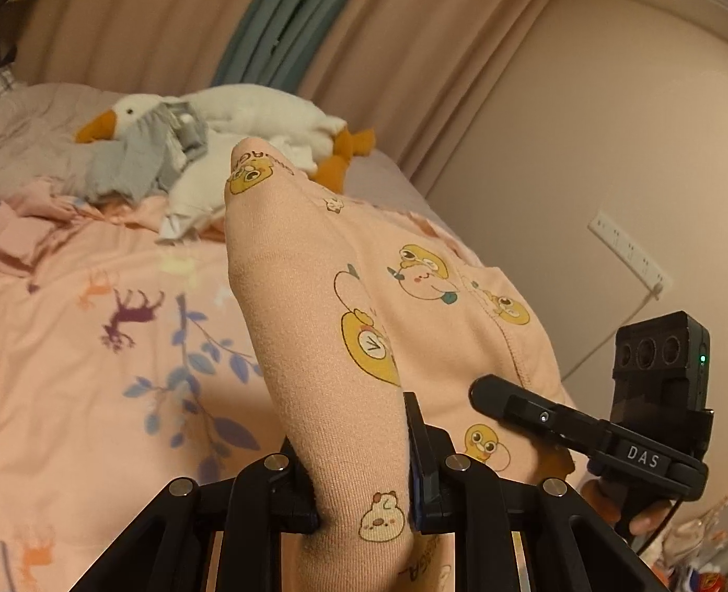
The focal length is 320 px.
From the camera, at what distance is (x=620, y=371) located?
0.180 m

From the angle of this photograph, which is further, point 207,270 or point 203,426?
point 207,270

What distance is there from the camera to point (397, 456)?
0.222 ft

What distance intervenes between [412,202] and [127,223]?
93.1cm

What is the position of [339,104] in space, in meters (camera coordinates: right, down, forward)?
(-0.107, -0.839, 1.230)

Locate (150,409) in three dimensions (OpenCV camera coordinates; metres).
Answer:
(-0.233, 0.118, 0.279)

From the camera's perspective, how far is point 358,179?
3.374ft

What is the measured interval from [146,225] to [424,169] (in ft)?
4.879

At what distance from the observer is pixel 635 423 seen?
14.3 cm

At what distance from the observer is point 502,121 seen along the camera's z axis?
137.9 centimetres

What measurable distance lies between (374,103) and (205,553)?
5.059 ft

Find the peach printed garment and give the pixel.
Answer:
[372, 296]

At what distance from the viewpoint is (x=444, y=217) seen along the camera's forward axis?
5.602ft

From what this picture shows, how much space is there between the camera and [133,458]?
0.745 feet

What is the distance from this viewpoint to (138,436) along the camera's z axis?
248mm

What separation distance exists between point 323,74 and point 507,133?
3.030ft

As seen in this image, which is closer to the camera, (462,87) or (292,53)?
(292,53)
